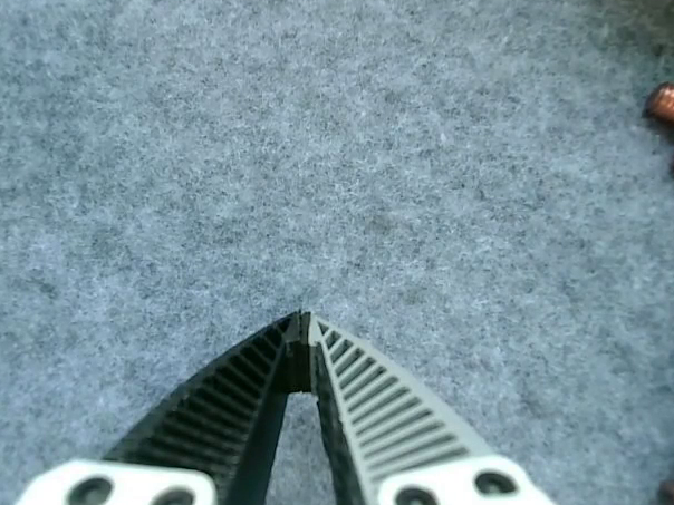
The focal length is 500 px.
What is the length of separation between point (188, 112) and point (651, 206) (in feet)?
0.420

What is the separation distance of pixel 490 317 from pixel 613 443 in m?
0.043

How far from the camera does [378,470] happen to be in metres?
0.076

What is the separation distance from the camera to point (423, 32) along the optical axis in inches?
5.54

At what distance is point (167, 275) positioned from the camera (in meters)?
0.136

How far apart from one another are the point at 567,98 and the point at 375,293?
0.074 m

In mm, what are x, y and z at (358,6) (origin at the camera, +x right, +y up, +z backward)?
(6, 69, -142)

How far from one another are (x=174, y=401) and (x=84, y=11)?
119 millimetres

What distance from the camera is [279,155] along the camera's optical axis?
13.9 centimetres

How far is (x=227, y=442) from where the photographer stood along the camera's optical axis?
0.084m

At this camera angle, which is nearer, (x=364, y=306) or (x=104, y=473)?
(x=104, y=473)

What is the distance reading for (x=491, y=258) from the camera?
5.29 inches

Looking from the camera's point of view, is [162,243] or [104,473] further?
[162,243]

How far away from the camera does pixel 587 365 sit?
0.131 m

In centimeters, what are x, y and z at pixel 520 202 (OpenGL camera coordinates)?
(4.9, 1.3, -13.6)

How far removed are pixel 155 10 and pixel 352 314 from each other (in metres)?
0.103

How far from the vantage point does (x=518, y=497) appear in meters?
0.069

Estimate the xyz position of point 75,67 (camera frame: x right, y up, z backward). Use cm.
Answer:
(-7.5, 5.3, -14.3)

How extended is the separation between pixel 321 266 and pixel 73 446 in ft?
0.264

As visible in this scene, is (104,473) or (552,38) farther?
(552,38)

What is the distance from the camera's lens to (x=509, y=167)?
0.137 metres
